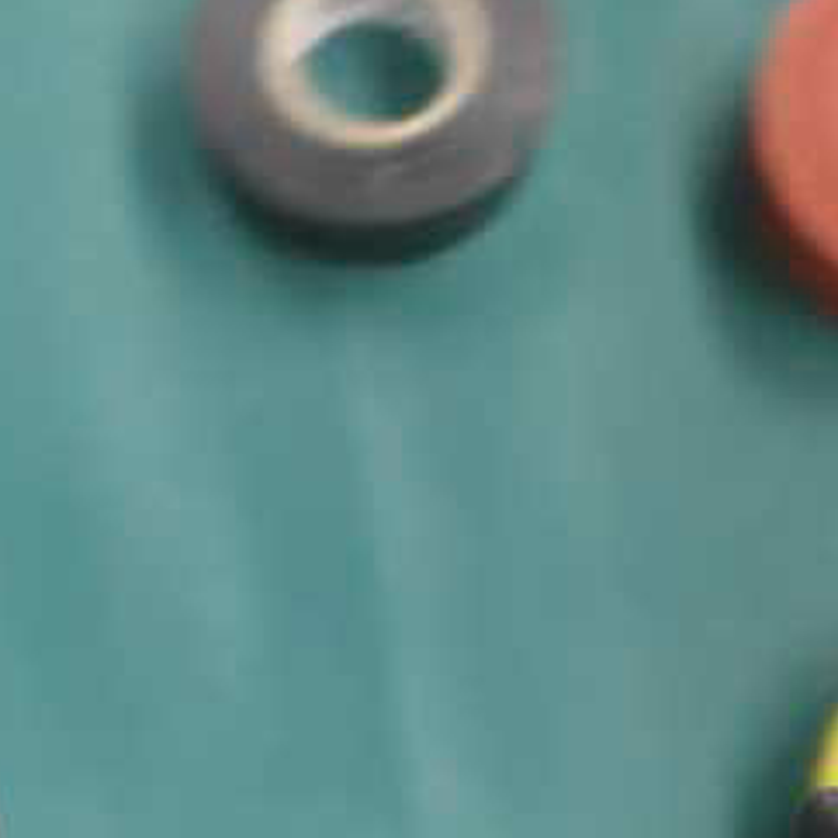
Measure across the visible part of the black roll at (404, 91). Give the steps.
Actual size ~ 6.4 cm
Endpoints: (195, 91), (552, 91)
Size in the image = 552 - 195 = 357 px
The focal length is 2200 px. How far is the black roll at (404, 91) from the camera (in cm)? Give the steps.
Distance = focal length * actual size / size in the image = 2200 * 6.4 / 357 = 39.4 cm
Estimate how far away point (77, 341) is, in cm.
39.9
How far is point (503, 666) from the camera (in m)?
0.390
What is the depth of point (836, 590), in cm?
39.5
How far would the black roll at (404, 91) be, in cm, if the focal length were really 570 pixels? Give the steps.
Distance = focal length * actual size / size in the image = 570 * 6.4 / 357 = 10.2 cm
